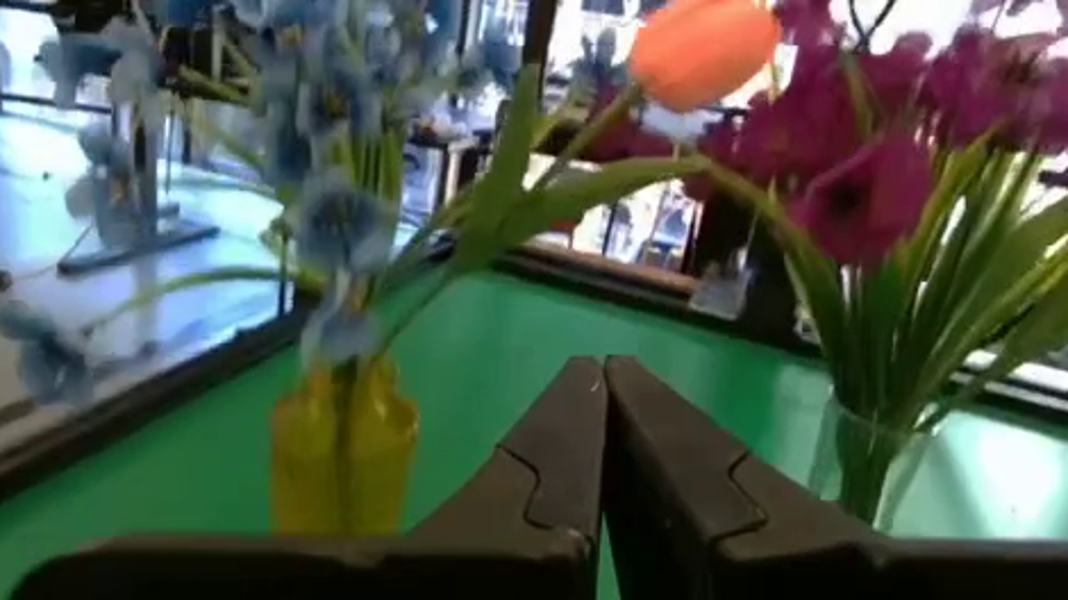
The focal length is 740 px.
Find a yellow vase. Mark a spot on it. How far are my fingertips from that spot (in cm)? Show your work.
Where the fingertips would meet: at (604, 391), depth ≈ 11.0 cm
Yellow vase: at (339, 457), depth ≈ 34.8 cm
Ahead = object depth − fingertip depth = 34.8 − 11.0 = 23.8 cm
Right of the fingertips ≈ -10.3 cm
Down from the fingertips ≈ 7.4 cm
Distance = √(ahead² + right² + down²) = √(23.8² + (-10.3)² + 7.4²) = 27.0 cm
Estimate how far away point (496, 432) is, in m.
0.524
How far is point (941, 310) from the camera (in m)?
0.280
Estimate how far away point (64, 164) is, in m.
3.771
